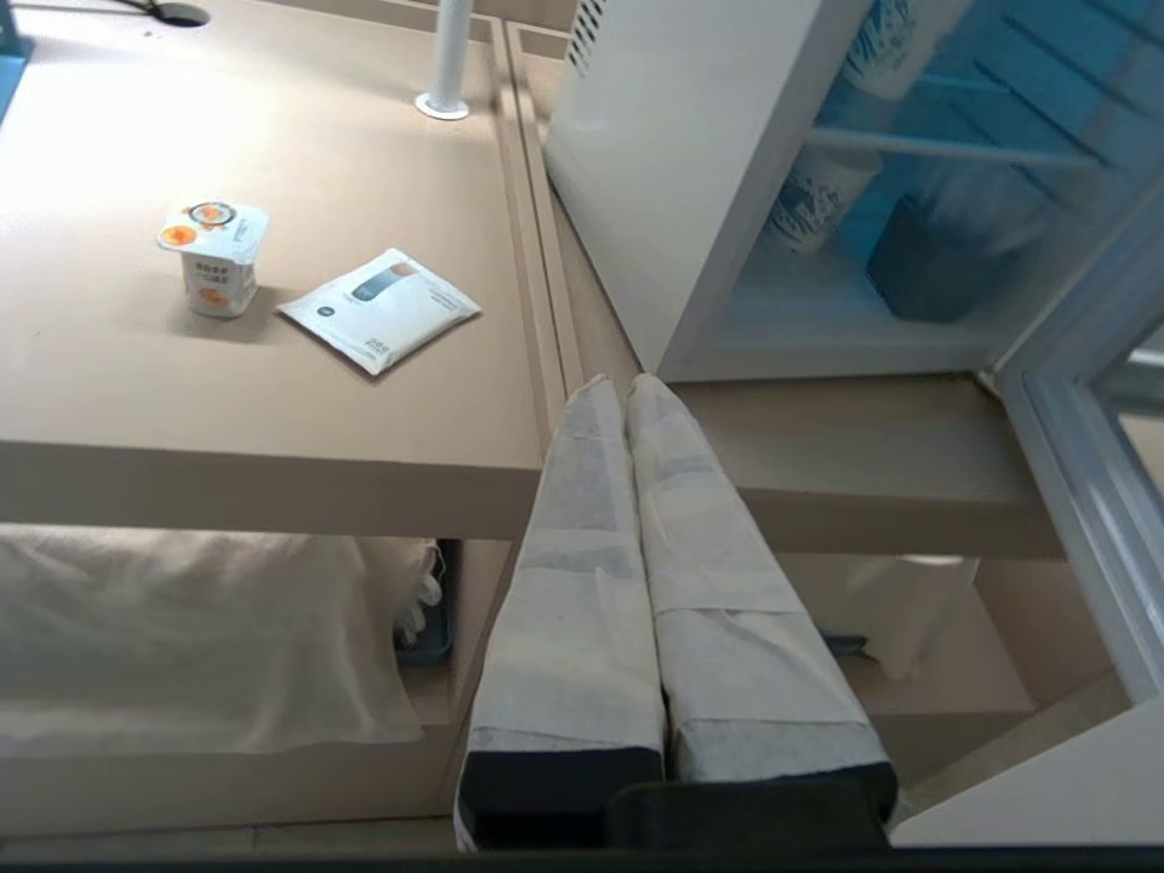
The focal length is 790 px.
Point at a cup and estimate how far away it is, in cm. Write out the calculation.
Position in the image: (215, 257)
Edge pixels: (199, 313), (216, 201)
Span in pixels = sqrt((216 - 199)**2 + (313 - 201)**2) = 113 px
Physical span ~ 7.8 cm
Distance from the camera = focal length * physical span / span in pixels = 790 * 7.8 / 113 = 54.5 cm
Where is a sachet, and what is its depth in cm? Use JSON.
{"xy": [381, 308], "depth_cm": 60.3}
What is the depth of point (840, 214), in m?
0.67
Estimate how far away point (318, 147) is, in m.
0.74
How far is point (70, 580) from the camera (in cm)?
77.5
